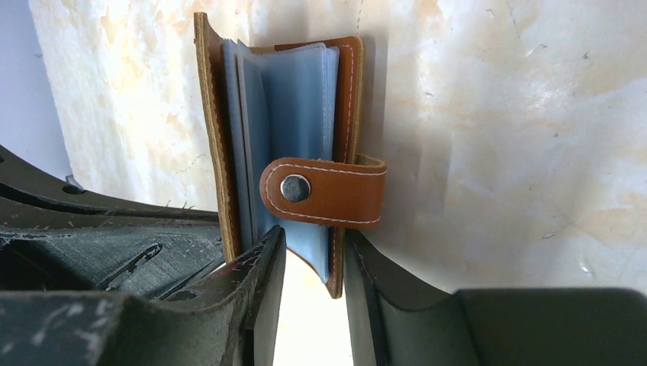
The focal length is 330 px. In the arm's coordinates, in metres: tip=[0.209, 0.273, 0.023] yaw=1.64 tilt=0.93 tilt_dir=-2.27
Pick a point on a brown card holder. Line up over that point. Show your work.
Brown card holder: at (342, 203)
Going straight down, the gripper lands at: (314, 230)
Gap right in the picture: about 0.032 m
Gap up in the picture: about 0.025 m
Picture right, in the arm's axes = (cos(yaw), sin(yaw)) = (cos(1.64), sin(1.64)) = (-0.069, 0.998)
Picture up, in the arm's axes = (-sin(yaw), cos(yaw)) = (-0.998, -0.069)
Move = gap right * picture right + gap up * picture up = 0.032 * (-0.069, 0.998) + 0.025 * (-0.998, -0.069) = (-0.027, 0.030) m
Goal = tip + move = (0.209, 0.273) + (-0.027, 0.030) = (0.182, 0.303) m
Distance to move = sqrt((-0.027)^2 + 0.030^2) = 0.040 m
Lined up already (within 0.02 m)? 0.040 >= 0.02, so no
